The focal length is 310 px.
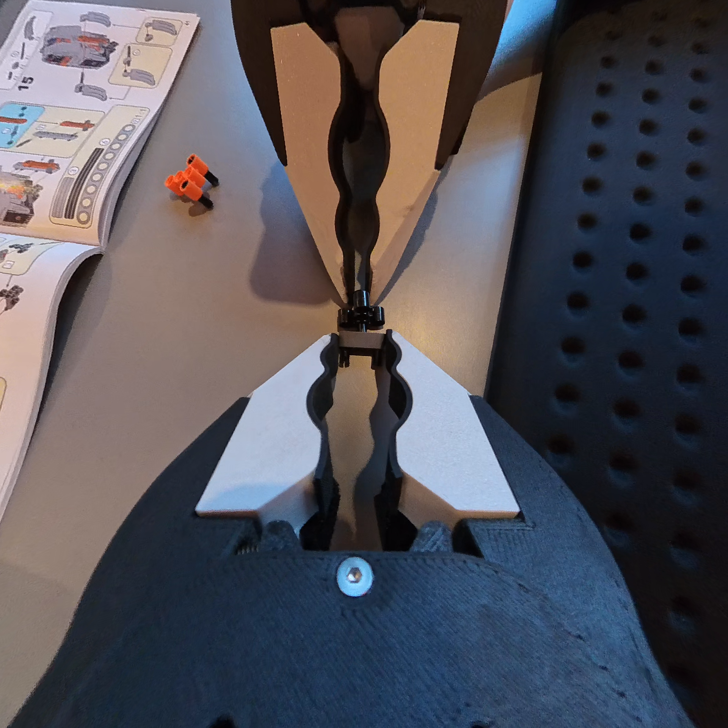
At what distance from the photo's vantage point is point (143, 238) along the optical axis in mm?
172

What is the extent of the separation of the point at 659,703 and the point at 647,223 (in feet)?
0.592

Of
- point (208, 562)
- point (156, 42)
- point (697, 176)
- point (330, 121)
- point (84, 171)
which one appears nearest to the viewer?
point (208, 562)

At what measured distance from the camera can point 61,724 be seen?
0.122 ft

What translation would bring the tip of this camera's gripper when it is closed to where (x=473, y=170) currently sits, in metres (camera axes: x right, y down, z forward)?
(0.064, -0.099, 0.026)

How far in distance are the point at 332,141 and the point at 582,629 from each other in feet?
0.504

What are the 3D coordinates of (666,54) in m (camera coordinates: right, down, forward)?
(0.167, -0.171, 0.169)

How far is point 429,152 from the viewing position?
11.6 centimetres

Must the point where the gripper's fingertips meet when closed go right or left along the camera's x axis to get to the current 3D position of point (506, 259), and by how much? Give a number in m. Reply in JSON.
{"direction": "right", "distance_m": 0.078}

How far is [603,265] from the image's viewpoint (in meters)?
0.141

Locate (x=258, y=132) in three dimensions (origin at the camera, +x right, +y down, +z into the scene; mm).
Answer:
(-65, -143, 188)

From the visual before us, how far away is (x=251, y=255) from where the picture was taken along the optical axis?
16.9 centimetres

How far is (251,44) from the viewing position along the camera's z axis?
0.109 metres

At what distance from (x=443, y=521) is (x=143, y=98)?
285 mm

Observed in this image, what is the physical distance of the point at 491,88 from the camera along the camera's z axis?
7.56 inches

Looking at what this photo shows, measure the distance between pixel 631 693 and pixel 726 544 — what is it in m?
0.123

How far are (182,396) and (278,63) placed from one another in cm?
14.4

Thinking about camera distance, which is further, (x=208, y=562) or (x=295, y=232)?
(x=295, y=232)

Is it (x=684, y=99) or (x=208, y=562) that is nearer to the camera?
(x=208, y=562)

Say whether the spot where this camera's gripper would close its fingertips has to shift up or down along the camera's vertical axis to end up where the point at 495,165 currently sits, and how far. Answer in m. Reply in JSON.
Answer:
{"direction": "up", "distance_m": 0.102}

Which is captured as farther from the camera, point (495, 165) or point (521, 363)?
point (495, 165)

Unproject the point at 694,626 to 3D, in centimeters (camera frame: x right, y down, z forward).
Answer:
(11.6, 9.2, 10.7)

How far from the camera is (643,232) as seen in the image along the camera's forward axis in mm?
144

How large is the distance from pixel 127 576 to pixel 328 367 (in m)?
0.080

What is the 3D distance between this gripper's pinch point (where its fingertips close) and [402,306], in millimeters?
27

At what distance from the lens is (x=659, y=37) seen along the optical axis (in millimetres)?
172

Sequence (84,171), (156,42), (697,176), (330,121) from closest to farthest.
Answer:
1. (330,121)
2. (697,176)
3. (84,171)
4. (156,42)
